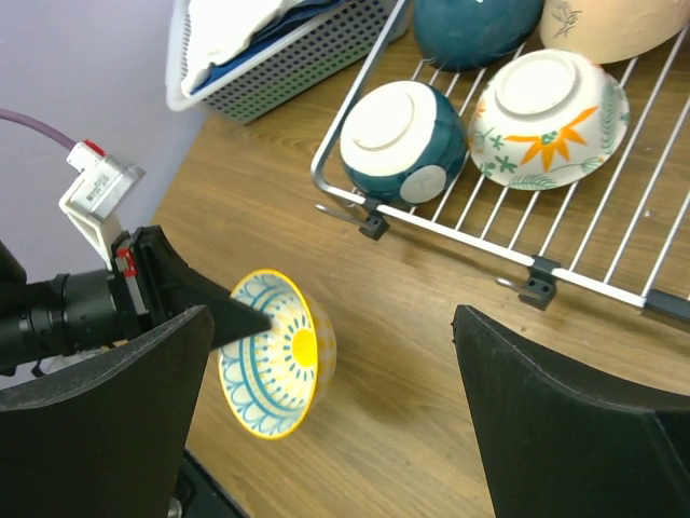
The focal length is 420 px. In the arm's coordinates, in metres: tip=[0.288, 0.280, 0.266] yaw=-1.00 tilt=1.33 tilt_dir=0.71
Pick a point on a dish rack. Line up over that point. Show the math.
Dish rack: at (609, 237)
Where the gripper would land: (488, 391)
Error right in the picture ≈ 0.113 m
Error up in the picture ≈ 0.110 m
Picture right, in the arm's axes = (cos(yaw), sin(yaw)) = (cos(-1.00), sin(-1.00)) = (0.540, -0.841)
Picture up, in the arm's axes = (-sin(yaw), cos(yaw)) = (0.841, 0.540)
Move = error right × picture right + error up × picture up = 0.113 × (0.540, -0.841) + 0.110 × (0.841, 0.540) = (0.154, -0.036) m
Goal = tip + move = (0.288, 0.280) + (0.154, -0.036) = (0.442, 0.244) m
Distance to move = √(0.154² + (-0.036)²) = 0.158 m
Already lined up (within 0.02 m)? 0.158 ≥ 0.02, so no
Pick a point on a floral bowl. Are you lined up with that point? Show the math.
Floral bowl: at (276, 372)
Where the gripper would land: (488, 391)
Error right in the picture ≈ -0.154 m
Error up in the picture ≈ 0.017 m
Picture right, in the arm's axes = (cos(yaw), sin(yaw)) = (cos(-1.00), sin(-1.00)) = (0.540, -0.841)
Picture up, in the arm's axes = (-sin(yaw), cos(yaw)) = (0.841, 0.540)
Move = error right × picture right + error up × picture up = -0.154 × (0.540, -0.841) + 0.017 × (0.841, 0.540) = (-0.069, 0.139) m
Goal = tip + move = (0.288, 0.280) + (-0.069, 0.139) = (0.219, 0.419) m
Distance to move = √((-0.069)² + 0.139²) = 0.155 m
Lined up (within 0.02 m)? 0.155 ≥ 0.02, so no
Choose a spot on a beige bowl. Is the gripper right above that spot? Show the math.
Beige bowl: at (609, 31)
Where the gripper would land: (488, 391)
Error right in the picture ≈ 0.144 m
Error up in the picture ≈ 0.244 m
Picture right, in the arm's axes = (cos(yaw), sin(yaw)) = (cos(-1.00), sin(-1.00)) = (0.540, -0.841)
Picture up, in the arm's axes = (-sin(yaw), cos(yaw)) = (0.841, 0.540)
Move = error right × picture right + error up × picture up = 0.144 × (0.540, -0.841) + 0.244 × (0.841, 0.540) = (0.283, 0.011) m
Goal = tip + move = (0.288, 0.280) + (0.283, 0.011) = (0.571, 0.291) m
Distance to move = √(0.283² + 0.011²) = 0.283 m
Lined up (within 0.02 m)? 0.283 ≥ 0.02, so no
